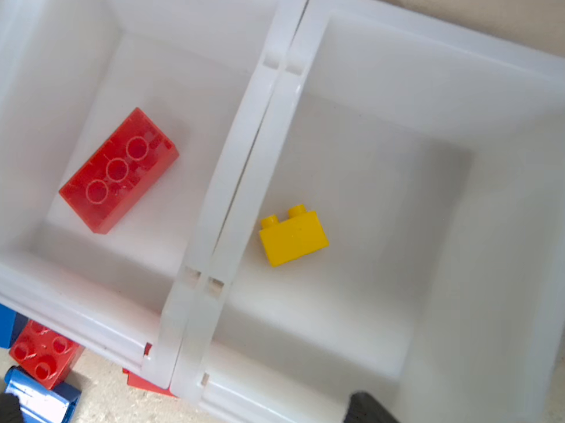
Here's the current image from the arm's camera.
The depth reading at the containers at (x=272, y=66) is 6.4 inches.
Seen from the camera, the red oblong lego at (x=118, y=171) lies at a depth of 8.1 inches.
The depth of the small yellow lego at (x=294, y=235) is 8.5 inches.
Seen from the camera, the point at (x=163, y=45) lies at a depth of 9.3 inches.
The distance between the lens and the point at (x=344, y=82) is 8.5 inches.
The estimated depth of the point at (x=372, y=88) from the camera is 8.5 inches.
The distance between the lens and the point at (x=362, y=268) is 9.3 inches.
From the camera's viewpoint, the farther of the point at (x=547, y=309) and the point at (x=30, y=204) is the point at (x=30, y=204).
